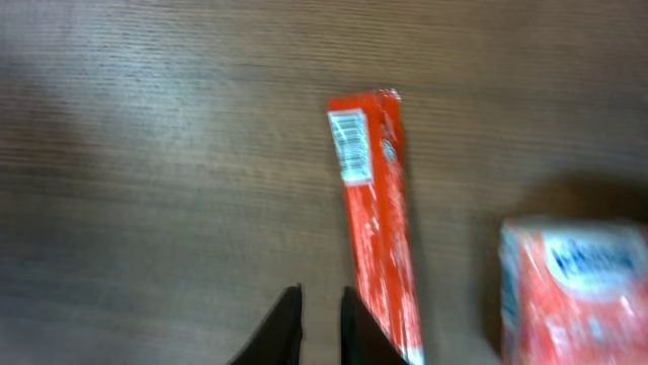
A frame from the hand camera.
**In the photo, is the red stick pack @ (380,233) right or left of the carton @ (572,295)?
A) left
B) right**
A) left

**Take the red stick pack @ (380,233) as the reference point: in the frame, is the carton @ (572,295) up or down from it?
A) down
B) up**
A) down

